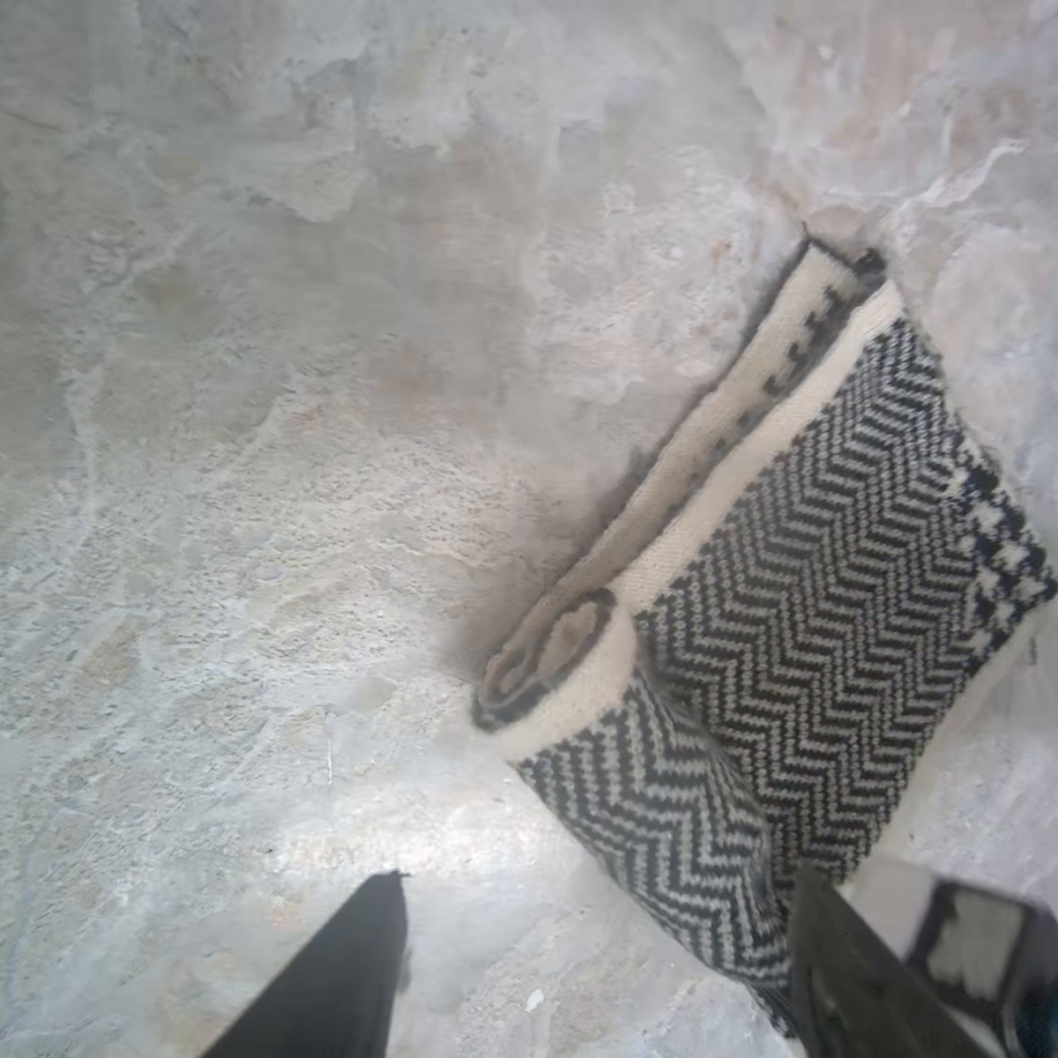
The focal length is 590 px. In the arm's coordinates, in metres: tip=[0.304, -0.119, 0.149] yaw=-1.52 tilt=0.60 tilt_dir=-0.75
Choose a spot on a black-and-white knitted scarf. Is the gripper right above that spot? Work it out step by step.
Black-and-white knitted scarf: pixel (715, 699)
Going straight down, the gripper lands at: (443, 671)
Error right in the image ≈ 0.118 m
Error up in the image ≈ -0.025 m
Image right, in the arm's axes = (cos(yaw), sin(yaw)) = (cos(-1.52), sin(-1.52)) = (0.051, -0.999)
Image up, in the arm's axes = (-sin(yaw), cos(yaw)) = (0.999, 0.051)
Move = error right · image right + error up · image up = 0.118 · (0.051, -0.999) + (-0.025) · (0.999, 0.051) = (-0.019, -0.119) m
Target = tip + move = (0.304, -0.119) + (-0.019, -0.119) = (0.285, -0.238) m
Distance to move = √((-0.019)² + (-0.119)²) = 0.121 m
Lined up (within 0.02 m)? 0.121 ≥ 0.02, so no
